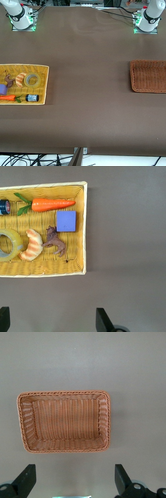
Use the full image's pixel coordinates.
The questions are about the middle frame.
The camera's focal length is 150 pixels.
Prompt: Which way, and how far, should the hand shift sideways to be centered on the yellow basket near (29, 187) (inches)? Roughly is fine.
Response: 4 inches left.

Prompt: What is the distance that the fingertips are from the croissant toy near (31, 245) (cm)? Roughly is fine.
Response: That's about 38 centimetres.

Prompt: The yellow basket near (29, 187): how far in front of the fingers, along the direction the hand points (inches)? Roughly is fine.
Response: The yellow basket near (29, 187): 12 inches.

